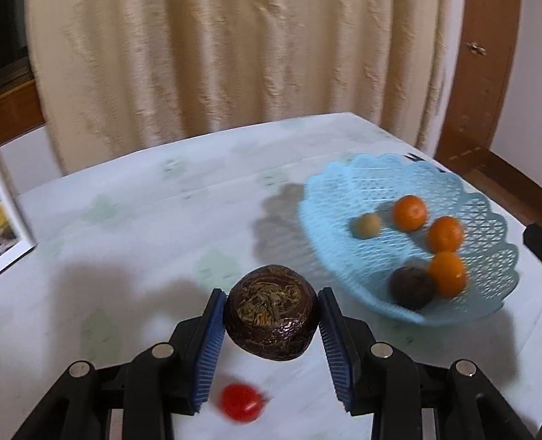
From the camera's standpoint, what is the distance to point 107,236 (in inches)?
11.30

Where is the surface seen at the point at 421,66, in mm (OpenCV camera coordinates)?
(493, -505, 750)

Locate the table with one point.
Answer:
[125,288]

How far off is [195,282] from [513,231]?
1.323 ft

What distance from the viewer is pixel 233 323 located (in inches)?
4.07

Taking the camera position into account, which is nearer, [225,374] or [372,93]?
[225,374]

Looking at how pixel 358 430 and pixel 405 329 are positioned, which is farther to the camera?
pixel 405 329

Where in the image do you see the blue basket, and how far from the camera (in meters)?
[488,288], 0.194 meters

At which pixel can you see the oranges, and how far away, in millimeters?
(446, 234), 245 millimeters

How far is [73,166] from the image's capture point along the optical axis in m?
0.512

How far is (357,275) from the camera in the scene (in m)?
0.245

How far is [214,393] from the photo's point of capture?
0.171 metres

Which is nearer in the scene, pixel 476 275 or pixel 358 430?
pixel 358 430

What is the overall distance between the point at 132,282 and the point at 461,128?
73.53 inches

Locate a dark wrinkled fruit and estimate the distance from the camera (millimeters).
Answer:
(271, 319), 99 millimeters

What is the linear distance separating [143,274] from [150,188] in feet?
0.466

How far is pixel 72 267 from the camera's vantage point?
0.251 m

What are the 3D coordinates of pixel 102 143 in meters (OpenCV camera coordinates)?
(-0.383, -0.175, 0.557)

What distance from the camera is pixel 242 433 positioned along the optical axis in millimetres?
149

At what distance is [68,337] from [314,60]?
31.89 inches

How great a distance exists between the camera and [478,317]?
0.511 feet
